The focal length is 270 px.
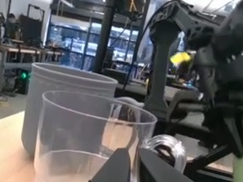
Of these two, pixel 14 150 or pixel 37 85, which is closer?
pixel 37 85

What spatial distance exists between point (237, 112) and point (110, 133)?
315 millimetres

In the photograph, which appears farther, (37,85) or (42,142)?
(37,85)

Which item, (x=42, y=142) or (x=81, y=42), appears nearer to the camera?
(x=42, y=142)

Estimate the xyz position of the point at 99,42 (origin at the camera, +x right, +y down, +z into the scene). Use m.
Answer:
(-0.106, -0.229, 1.321)

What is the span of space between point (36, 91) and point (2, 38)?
4719 millimetres

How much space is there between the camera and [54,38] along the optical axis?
536.5cm

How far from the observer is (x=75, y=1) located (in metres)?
5.451

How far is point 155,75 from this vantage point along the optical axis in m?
0.740

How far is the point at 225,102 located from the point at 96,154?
0.315m

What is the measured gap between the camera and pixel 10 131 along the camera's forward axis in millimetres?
327

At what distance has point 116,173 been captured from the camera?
0.079 metres

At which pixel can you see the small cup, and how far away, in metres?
[81,159], 0.148 metres

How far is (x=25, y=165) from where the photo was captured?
0.802 feet

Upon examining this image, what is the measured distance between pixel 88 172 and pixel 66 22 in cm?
547.8

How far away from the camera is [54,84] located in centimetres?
23.5

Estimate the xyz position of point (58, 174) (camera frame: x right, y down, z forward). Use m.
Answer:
(-0.036, 0.048, 0.152)

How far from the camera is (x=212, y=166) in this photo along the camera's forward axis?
78.2 cm
